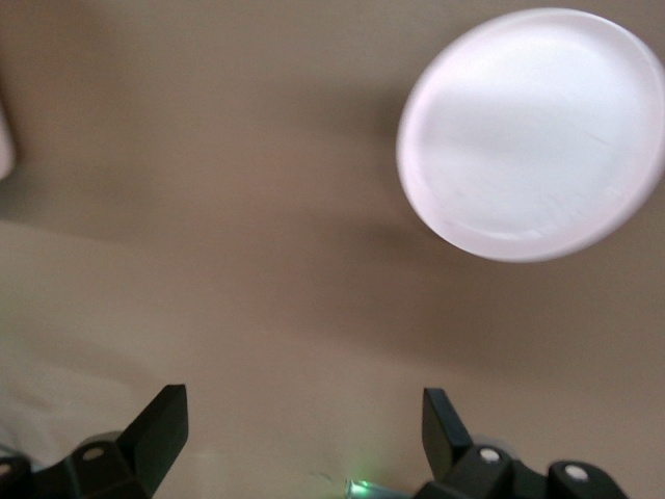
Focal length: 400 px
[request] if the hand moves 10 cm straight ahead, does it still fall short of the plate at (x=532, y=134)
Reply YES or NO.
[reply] YES.
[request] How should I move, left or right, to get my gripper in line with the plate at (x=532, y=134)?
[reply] right
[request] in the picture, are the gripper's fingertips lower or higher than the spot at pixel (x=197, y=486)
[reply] Higher.
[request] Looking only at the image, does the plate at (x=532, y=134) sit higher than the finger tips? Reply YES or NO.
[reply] YES.
